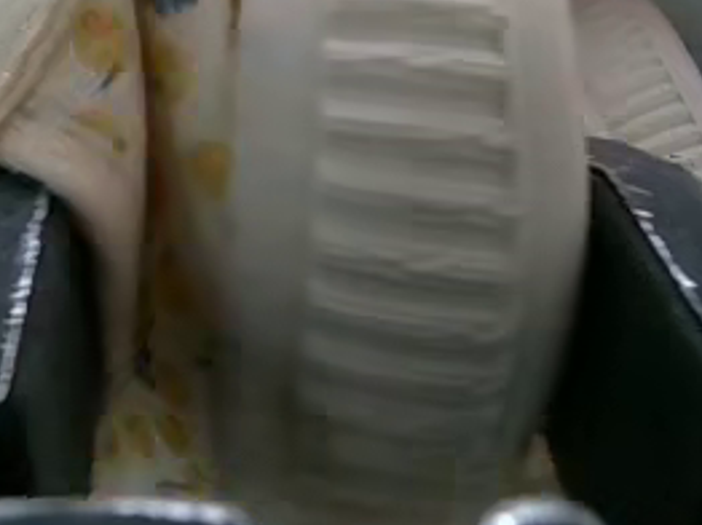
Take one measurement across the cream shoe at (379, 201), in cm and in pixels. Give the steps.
True size ≈ 2.5 cm
Opposite edges: (229, 188), (586, 221)
Apparent size = √((586 − 229)² + (221 − 188)²) = 359 px
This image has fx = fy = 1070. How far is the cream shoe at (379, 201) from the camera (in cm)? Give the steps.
Depth = focal length × true size ÷ apparent size = 1070 × 2.5 ÷ 359 = 7.5 cm
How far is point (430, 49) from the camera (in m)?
0.074
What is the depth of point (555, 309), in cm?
7.3
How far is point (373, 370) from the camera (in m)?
0.073
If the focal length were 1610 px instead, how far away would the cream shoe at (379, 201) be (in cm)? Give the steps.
Depth = focal length × true size ÷ apparent size = 1610 × 2.5 ÷ 359 = 11.2 cm
